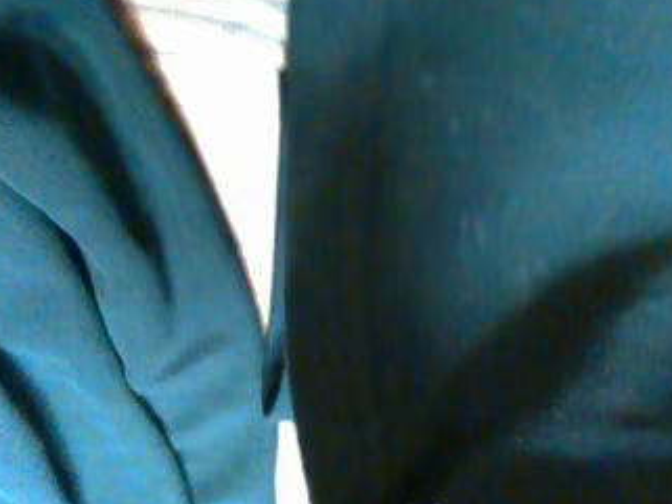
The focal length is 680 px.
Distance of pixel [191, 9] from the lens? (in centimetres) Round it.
15

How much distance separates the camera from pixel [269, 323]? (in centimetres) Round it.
21

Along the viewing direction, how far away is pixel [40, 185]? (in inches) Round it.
6

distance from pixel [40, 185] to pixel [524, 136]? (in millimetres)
109

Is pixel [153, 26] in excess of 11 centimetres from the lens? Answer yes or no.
Yes

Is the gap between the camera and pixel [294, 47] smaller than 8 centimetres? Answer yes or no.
No

